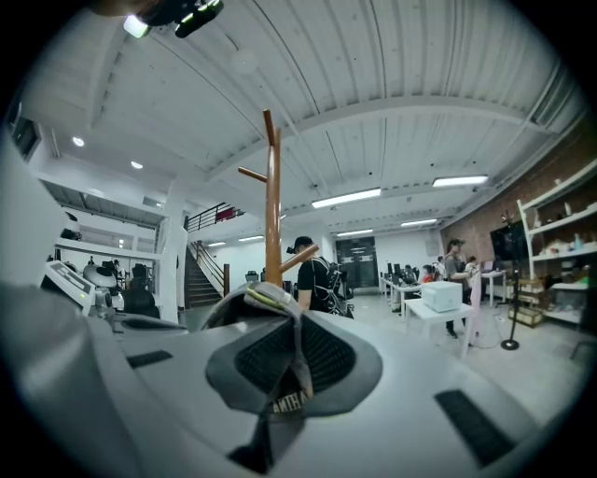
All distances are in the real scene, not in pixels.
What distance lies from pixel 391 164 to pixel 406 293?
2.625m

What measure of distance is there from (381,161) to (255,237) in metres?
4.030

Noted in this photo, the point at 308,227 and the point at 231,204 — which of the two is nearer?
the point at 231,204

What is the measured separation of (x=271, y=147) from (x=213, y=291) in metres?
4.841

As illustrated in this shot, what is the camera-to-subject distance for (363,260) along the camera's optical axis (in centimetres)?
488.6

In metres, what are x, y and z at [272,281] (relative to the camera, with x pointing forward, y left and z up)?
(0.255, 0.051, -0.078)

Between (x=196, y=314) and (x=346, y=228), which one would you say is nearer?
(x=196, y=314)

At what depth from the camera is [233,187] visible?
242.1 cm

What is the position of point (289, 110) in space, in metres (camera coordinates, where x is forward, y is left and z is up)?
(1.147, 0.107, 1.341)

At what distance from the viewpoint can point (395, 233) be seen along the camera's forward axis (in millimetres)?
4499

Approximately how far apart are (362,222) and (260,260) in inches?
141.77

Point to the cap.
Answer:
(291, 304)

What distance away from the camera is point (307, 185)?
100.07 inches

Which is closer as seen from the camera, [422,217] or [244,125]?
[244,125]

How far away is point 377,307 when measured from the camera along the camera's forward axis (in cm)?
348.8

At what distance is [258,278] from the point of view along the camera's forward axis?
451.6cm

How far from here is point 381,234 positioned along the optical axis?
184.41 inches

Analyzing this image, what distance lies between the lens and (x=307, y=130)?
3.954 ft
